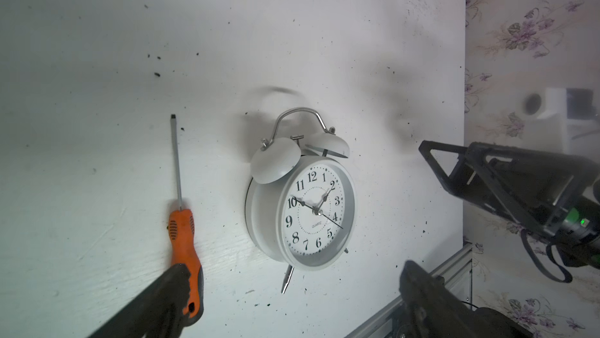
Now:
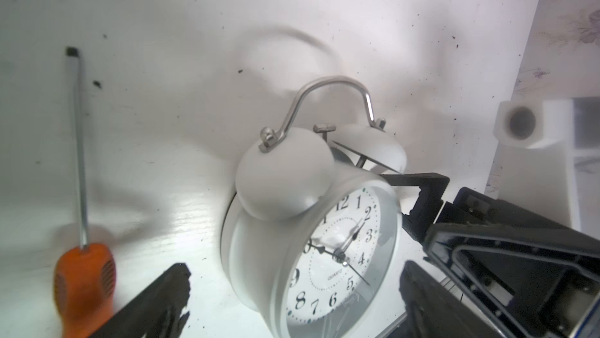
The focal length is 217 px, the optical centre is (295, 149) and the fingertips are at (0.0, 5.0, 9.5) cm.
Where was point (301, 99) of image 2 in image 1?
[279, 122]
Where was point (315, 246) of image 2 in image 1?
[298, 201]
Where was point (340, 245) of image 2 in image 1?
[316, 204]
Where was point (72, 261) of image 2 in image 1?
[177, 214]
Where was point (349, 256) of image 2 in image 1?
[323, 211]
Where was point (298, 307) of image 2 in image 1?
[294, 242]
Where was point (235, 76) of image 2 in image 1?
[244, 116]
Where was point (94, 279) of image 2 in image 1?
[188, 222]
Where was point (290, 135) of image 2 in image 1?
[276, 141]
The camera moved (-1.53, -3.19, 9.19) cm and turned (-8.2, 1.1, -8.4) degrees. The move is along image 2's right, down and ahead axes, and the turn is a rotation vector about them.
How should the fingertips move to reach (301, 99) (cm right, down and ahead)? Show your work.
Match in image 1: (279, 122)
Lens distortion: small
With the camera's turn undone = (279, 122) rotated by (8.2, -1.1, 8.4) degrees = (281, 87)
Disparity in x = 281 − 301 = -20 px
Pixels from centre = 281 − 295 = -14 px
Depth = (focal length × move right − pixels from centre × move ahead) ÷ disparity = (217 × (-1.53) − (-14) × 9.19) ÷ (-20) = (-332.01 − (-128.66)) ÷ (-20) = -203.35 ÷ (-20) = 10.2 cm
Right of the camera ≈ 0.3 cm
Down from the camera ≈ -2.2 cm
Offset = (right, down, depth) − fingertips = (0.3, -2.2, 10.2) − (0.0, 5.0, 9.5) = (0.3, -7.2, 0.7) cm
Between the fingers? no
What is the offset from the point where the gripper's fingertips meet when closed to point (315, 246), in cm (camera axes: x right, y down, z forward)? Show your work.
Match in image 1: (298, 201)
Lens distortion: small
With the camera's turn undone = (298, 201) rotated by (8.2, -1.1, 8.4) degrees = (289, 169)
Disparity in y = 169 − 246 = -77 px
Pixels from centre = 169 − 149 = 20 px
Depth = (focal length × move down − pixels from centre × move ahead) ÷ disparity = (217 × (-3.19) − 20 × 9.19) ÷ (-77) = (-692.23 − 183.8) ÷ (-77) = -876.03 ÷ (-77) = 11.4 cm
Right of the camera ≈ 1.0 cm
Down from the camera ≈ 4.8 cm
Offset = (right, down, depth) − fingertips = (1.0, 4.8, 11.4) − (0.0, 5.0, 9.5) = (1.0, -0.2, 1.9) cm
Between the fingers? no
